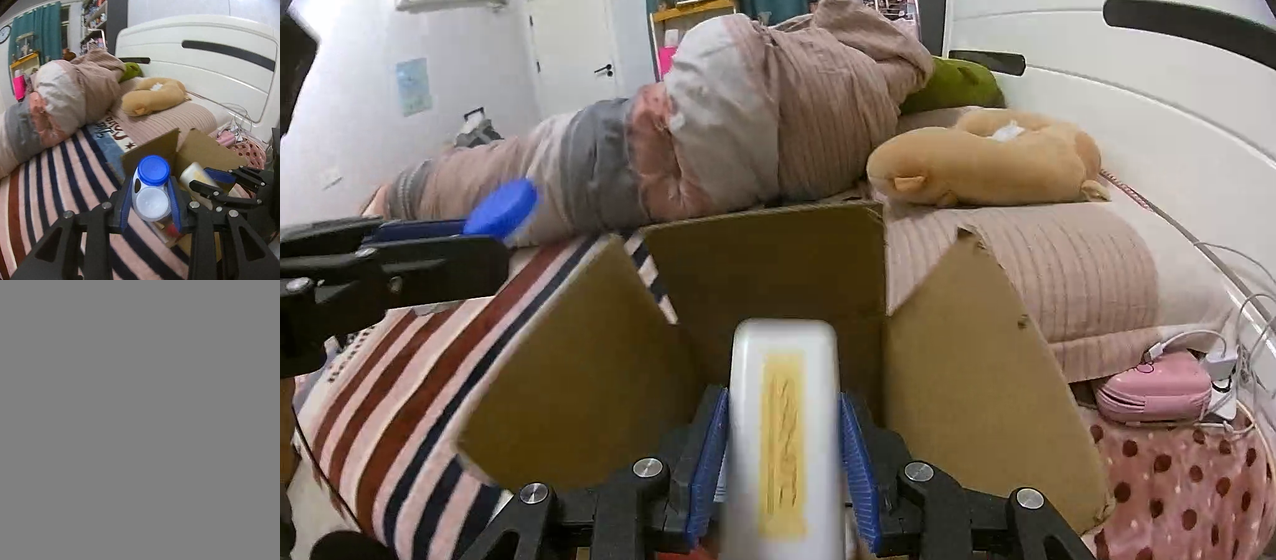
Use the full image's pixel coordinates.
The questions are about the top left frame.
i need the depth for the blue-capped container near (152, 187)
~0.10 m
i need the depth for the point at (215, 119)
~0.44 m
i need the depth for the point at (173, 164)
~0.31 m
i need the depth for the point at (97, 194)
~0.34 m
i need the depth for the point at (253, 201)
~0.10 m
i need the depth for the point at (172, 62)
~0.71 m
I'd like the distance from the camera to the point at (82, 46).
~1.94 m
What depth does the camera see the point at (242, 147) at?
~0.41 m
